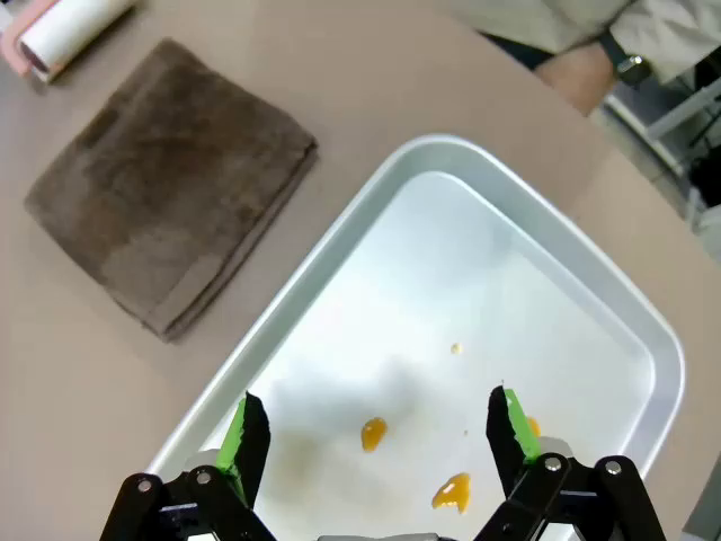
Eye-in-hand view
1. depth from camera for the silver tray at pixel (586, 293)
Answer in millimetres.
Roughly 277 mm from the viewpoint.
2. Please identify which of the point at (379, 429) and the point at (251, 44) is nearest the camera.
Going with the point at (379, 429).
3. What distance is the point at (376, 153) from the camera at in millimetres?
Maybe 274 mm.
4. For this photo, is the point at (528, 156) or the point at (269, 206) closer to the camera?
The point at (269, 206) is closer.
5. Tell me how far into the scene the point at (87, 197) sits, measured from the camera. Answer in millimetres.
Maybe 229 mm.
6. Report the depth value at the point at (21, 346). Answer in millimetres.
The camera is 217 mm from the point at (21, 346).
7. How far is the silver tray at pixel (586, 293) from the point at (376, 153) in millimetres?
Best guess: 185 mm.
